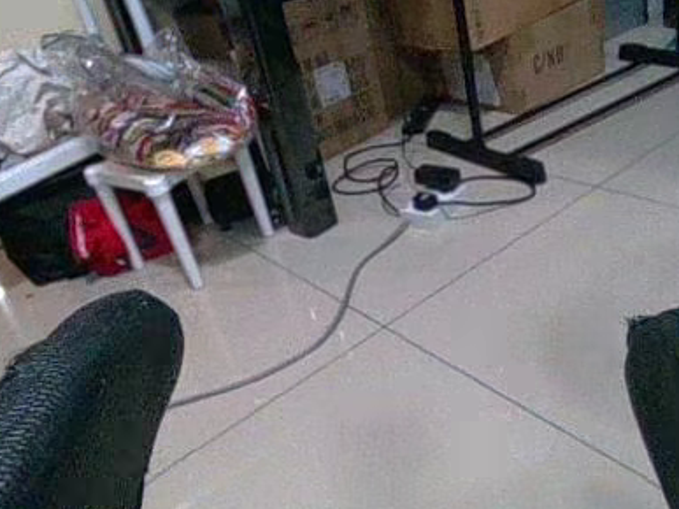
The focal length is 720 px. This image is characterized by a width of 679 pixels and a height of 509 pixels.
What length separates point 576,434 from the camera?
87.3 cm

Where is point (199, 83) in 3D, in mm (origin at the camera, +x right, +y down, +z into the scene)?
(-240, -293, 1245)

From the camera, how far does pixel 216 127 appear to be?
1.27 metres

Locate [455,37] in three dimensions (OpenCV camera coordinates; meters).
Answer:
(0.253, -0.469, 1.573)

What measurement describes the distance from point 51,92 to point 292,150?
514 mm

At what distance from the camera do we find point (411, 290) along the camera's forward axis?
120.1 cm

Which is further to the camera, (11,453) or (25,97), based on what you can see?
(25,97)

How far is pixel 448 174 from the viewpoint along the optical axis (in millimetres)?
1383

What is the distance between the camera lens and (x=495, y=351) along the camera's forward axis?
1.03 meters

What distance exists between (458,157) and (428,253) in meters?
0.38

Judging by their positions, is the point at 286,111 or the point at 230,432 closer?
the point at 230,432

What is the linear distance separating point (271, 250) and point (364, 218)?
0.646 feet

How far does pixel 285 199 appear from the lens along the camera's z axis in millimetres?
1428

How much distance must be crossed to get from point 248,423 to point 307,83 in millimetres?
881

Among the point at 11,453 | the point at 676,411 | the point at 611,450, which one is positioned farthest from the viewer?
the point at 611,450

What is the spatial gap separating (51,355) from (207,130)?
122.8 centimetres

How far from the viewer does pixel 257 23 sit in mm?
1256

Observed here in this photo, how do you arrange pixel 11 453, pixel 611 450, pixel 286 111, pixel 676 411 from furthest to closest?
pixel 286 111 → pixel 611 450 → pixel 676 411 → pixel 11 453

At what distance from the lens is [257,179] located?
141.9 cm

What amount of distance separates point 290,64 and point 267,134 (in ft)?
0.45

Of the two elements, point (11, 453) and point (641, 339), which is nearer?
point (11, 453)

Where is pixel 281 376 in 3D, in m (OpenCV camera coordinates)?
(-0.087, 0.188, 1.094)

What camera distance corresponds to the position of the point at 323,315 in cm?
120.2
